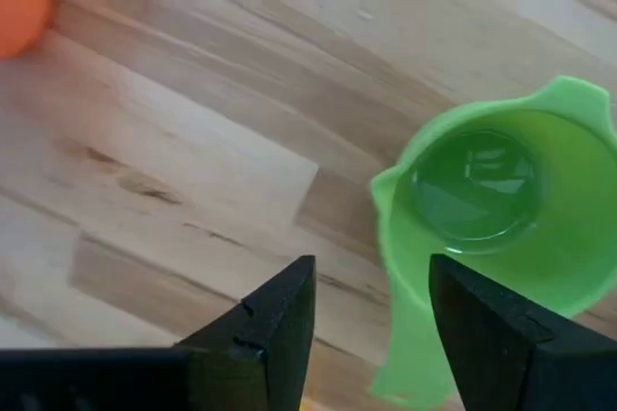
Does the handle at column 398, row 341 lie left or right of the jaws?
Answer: right
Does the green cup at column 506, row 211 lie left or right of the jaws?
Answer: right
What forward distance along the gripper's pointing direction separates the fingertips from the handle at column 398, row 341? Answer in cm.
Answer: 1.8
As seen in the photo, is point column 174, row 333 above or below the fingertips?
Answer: below
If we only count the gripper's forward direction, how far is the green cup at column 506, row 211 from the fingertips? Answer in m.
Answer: 0.057
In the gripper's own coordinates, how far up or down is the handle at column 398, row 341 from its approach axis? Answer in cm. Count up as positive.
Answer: -4.2
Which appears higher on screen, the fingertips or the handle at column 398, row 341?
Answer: the fingertips
